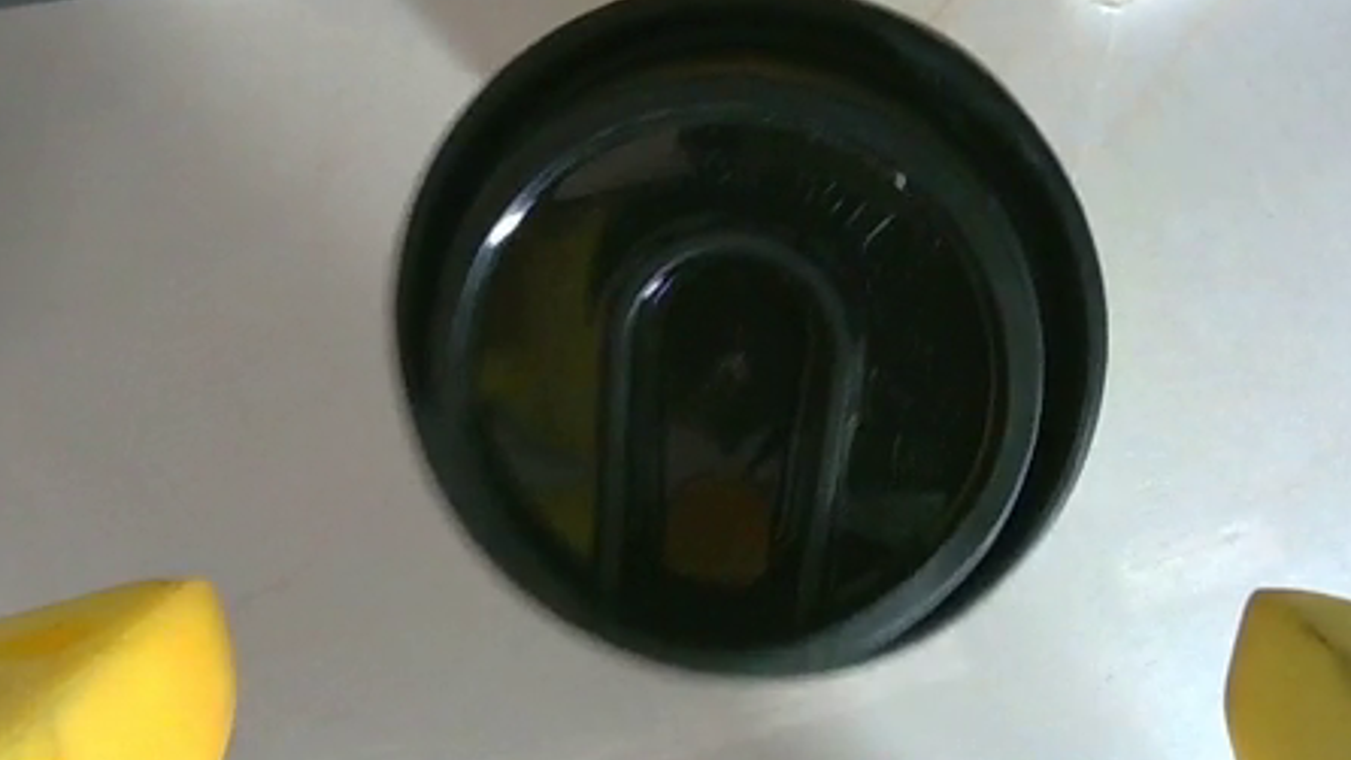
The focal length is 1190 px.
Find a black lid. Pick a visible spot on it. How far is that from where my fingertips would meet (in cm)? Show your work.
Where the fingertips would meet: at (732, 643), depth ≈ 9.4 cm
Black lid: at (752, 307), depth ≈ 13.4 cm
Forward = object depth - fingertip depth = 13.4 - 9.4 = 4.0 cm
Right of the fingertips ≈ 0.3 cm
Down from the fingertips ≈ -2.4 cm
Distance = sqrt(forward^2 + right^2 + down^2) = sqrt(4.0^2 + 0.3^2 + (-2.4)^2) = 4.7 cm
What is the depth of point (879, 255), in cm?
13.1
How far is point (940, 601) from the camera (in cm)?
14.1
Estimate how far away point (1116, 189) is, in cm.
24.7
